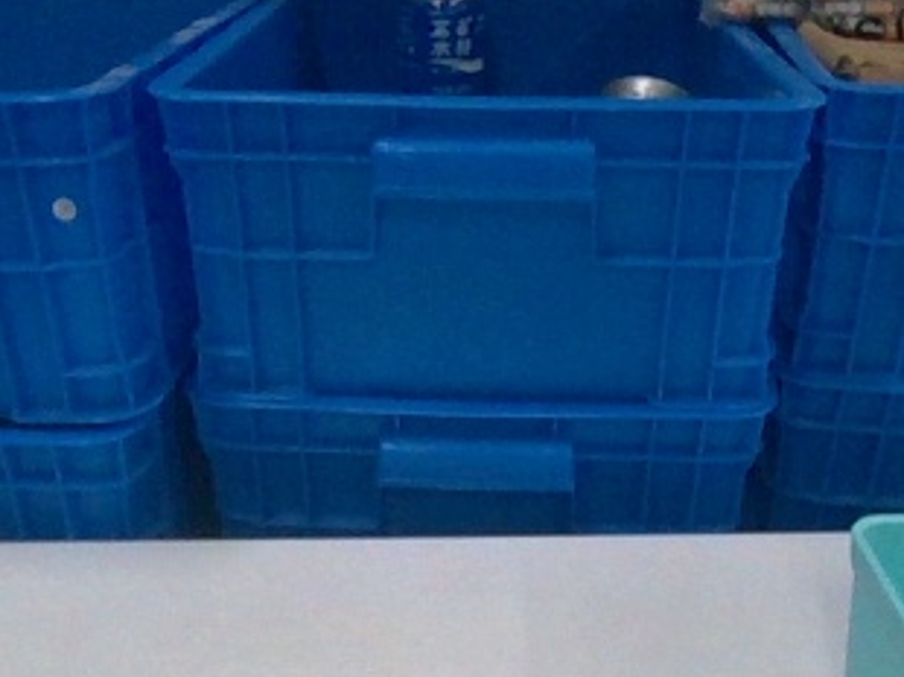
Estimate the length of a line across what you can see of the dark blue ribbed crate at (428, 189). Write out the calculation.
True size ~ 29.0 cm
Edges: (185, 189), (788, 189)
Size in pixels = 788 - 185 = 603 px
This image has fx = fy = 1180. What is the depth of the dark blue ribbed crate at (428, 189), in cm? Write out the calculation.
Depth = focal length * true size / size in pixels = 1180 * 29.0 / 603 = 56.7 cm
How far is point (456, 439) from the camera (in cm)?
62.6
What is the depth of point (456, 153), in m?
0.538
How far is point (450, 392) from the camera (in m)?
0.621
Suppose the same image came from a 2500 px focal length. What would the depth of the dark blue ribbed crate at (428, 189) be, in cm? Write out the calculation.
Depth = focal length * true size / size in pixels = 2500 * 29.0 / 603 = 120.2 cm
